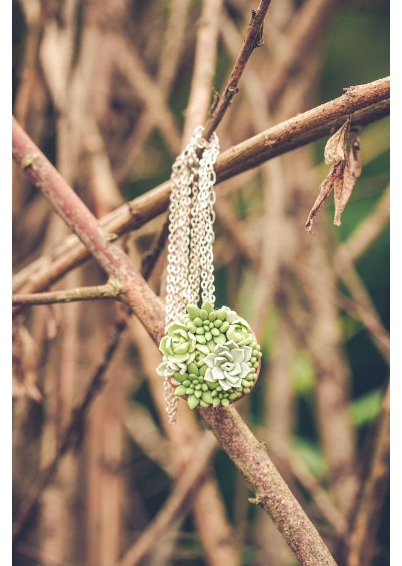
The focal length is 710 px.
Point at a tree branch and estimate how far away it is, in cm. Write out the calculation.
Position in the image: (156, 328)
Edge pixels: (13, 122), (323, 563)
Apparent size = sqrt((323 - 13)^2 + (563 - 122)^2) = 539 px
Physical size: about 16.7 cm
Distance from the camera = focal length * physical size / apparent size = 710 * 16.7 / 539 = 22.0 cm
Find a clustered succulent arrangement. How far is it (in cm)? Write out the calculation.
Position in the image: (210, 356)
Edge pixels: (188, 305), (229, 403)
Apparent size = sqrt((229 - 188)^2 + (403 - 305)^2) = 106 px
Physical size: about 3.3 cm
Distance from the camera = focal length * physical size / apparent size = 710 * 3.3 / 106 = 22.1 cm
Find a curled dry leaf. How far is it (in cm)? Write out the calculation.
Position in the image: (338, 173)
Edge pixels: (312, 233), (349, 115)
Apparent size = sqrt((349 - 312)^2 + (233 - 115)^2) = 124 px
Physical size: about 3.7 cm
Distance from the camera = focal length * physical size / apparent size = 710 * 3.7 / 124 = 21.2 cm
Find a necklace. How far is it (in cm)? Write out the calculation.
Position in the image: (193, 328)
Edge pixels: (193, 133), (208, 406)
Apparent size = sqrt((208 - 193)^2 + (406 - 133)^2) = 273 px
Physical size: about 8.6 cm
Distance from the camera = focal length * physical size / apparent size = 710 * 8.6 / 273 = 22.4 cm
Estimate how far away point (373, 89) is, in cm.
20.2
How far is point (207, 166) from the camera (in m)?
0.231
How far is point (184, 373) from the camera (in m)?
0.216
